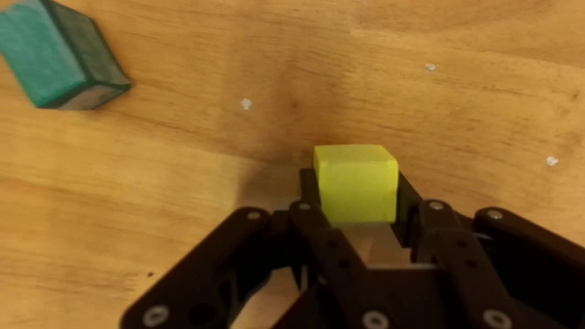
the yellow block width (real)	3.5 centimetres
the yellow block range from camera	14.6 centimetres
